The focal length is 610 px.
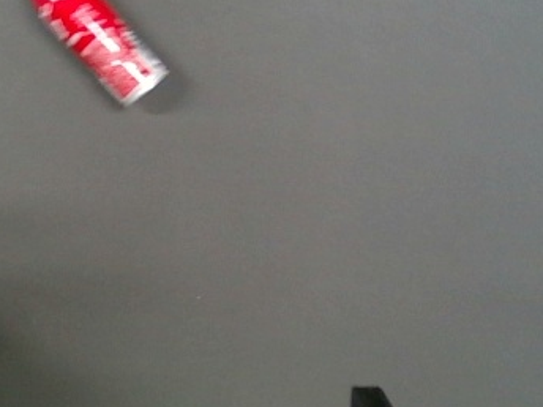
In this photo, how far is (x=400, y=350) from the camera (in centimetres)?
69.5

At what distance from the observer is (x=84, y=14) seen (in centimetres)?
51.7

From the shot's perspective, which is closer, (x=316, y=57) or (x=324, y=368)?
(x=316, y=57)

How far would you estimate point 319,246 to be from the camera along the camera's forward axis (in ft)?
2.130

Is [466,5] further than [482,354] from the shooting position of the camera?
No

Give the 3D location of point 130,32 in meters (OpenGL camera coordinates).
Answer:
(-0.129, 0.157, -0.543)

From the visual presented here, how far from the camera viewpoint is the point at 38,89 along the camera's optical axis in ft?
1.871

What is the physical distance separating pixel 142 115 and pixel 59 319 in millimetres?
241

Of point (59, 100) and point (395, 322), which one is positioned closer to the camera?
point (59, 100)

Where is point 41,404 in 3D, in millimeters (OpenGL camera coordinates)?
(-259, -228, -666)

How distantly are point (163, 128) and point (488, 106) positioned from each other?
32.3 centimetres

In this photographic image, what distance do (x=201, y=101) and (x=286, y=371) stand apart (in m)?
0.314

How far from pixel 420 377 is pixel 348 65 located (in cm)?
35.9

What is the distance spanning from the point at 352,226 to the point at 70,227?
0.293 m

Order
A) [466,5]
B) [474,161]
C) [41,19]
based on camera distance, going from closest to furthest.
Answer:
[41,19], [466,5], [474,161]

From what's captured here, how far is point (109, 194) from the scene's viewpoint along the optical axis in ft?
1.994

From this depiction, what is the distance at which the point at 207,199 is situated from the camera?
621 mm

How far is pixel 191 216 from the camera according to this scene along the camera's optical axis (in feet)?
2.048

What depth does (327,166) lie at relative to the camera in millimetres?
626

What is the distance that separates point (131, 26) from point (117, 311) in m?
0.299

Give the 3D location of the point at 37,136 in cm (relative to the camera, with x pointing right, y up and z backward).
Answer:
(-23.3, 6.7, -58.3)

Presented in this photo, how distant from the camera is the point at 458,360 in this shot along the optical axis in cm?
70.7

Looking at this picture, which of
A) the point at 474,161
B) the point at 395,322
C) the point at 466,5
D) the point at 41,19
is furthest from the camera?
the point at 395,322
